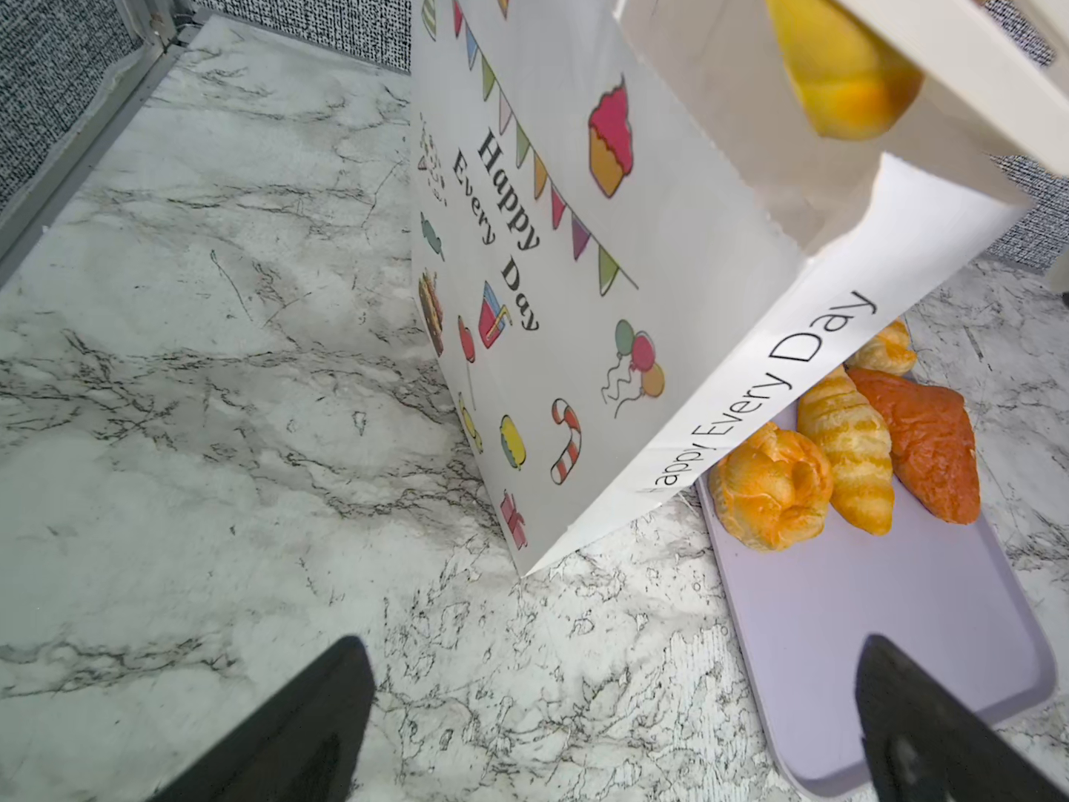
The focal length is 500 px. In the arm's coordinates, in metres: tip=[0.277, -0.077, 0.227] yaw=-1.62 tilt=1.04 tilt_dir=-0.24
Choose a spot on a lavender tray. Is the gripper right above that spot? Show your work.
Lavender tray: at (921, 583)
Where the gripper would land: (481, 690)
Error right in the picture ≈ 0.335 m
Error up in the picture ≈ 0.068 m
Picture right, in the arm's axes = (cos(yaw), sin(yaw)) = (cos(-1.62), sin(-1.62)) = (-0.049, -0.999)
Picture up, in the arm's axes = (-sin(yaw), cos(yaw)) = (0.999, -0.049)
Move = error right × picture right + error up × picture up = 0.335 × (-0.049, -0.999) + 0.068 × (0.999, -0.049) = (0.052, -0.338) m
Target = tip + move = (0.277, -0.077) + (0.052, -0.338) = (0.329, -0.415) m
Distance to move = √(0.052² + (-0.338)²) = 0.342 m
Lined up (within 0.02 m)? 0.342 ≥ 0.02, so no
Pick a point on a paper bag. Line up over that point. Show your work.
Paper bag: at (664, 253)
Where the gripper would land: (481, 690)
Error right in the picture ≈ 0.010 m
Error up in the picture ≈ 0.086 m
Picture right, in the arm's axes = (cos(yaw), sin(yaw)) = (cos(-1.62), sin(-1.62)) = (-0.049, -0.999)
Picture up, in the arm's axes = (-sin(yaw), cos(yaw)) = (0.999, -0.049)
Move = error right × picture right + error up × picture up = 0.010 × (-0.049, -0.999) + 0.086 × (0.999, -0.049) = (0.085, -0.014) m
Target = tip + move = (0.277, -0.077) + (0.085, -0.014) = (0.362, -0.091) m
Distance to move = √(0.085² + (-0.014)²) = 0.086 m
Lined up before moving (within 0.02 m)? 0.086 ≥ 0.02, so no
